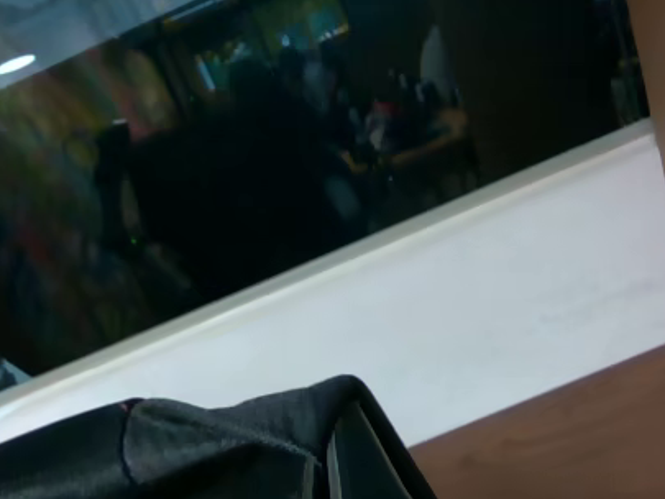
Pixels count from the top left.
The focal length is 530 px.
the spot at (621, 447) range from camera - 79.9 centimeters
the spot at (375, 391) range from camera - 91.8 centimeters
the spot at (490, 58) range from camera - 79.8 centimeters
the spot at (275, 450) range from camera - 7.1 centimeters
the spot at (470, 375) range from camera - 92.6 centimeters
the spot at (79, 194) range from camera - 80.8 centimeters
